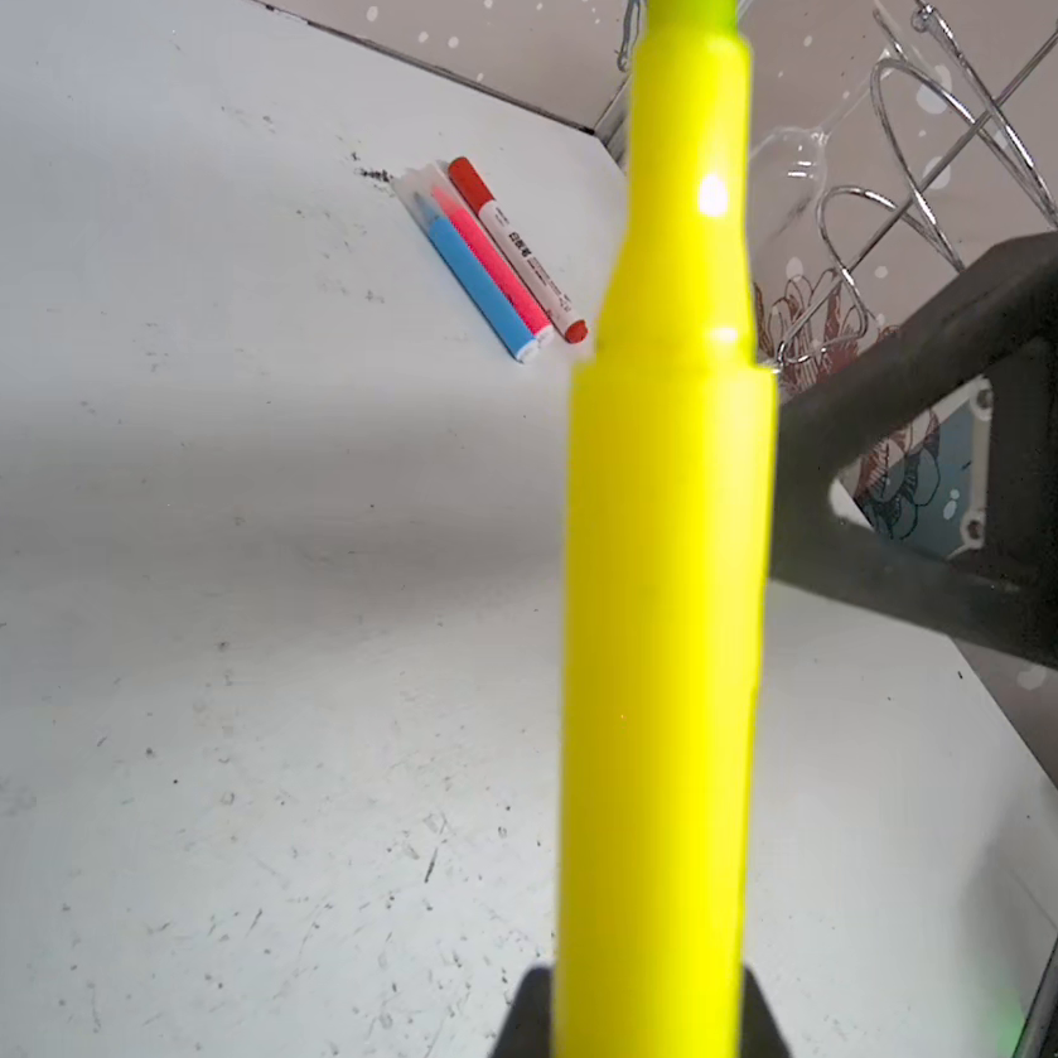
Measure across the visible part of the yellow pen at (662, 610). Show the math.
Actual size: about 1.4 cm
Edge pixels: (566, 608), (761, 614)
Apparent size = sqrt((761 - 566)^2 + (614 - 608)^2) = 195 px
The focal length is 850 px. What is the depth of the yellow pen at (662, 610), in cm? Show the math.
Distance = focal length * actual size / apparent size = 850 * 1.4 / 195 = 6.1 cm
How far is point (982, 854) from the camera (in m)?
0.507
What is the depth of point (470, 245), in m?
0.512
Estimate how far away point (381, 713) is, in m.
0.301
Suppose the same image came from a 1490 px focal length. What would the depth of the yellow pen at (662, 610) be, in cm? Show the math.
Distance = focal length * actual size / apparent size = 1490 * 1.4 / 195 = 10.7 cm
